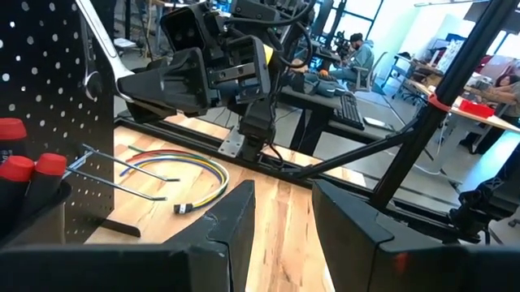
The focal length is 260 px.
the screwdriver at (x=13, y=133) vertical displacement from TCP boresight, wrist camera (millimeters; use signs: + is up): 11
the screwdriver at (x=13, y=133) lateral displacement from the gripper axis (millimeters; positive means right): -157
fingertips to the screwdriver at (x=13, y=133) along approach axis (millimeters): 51
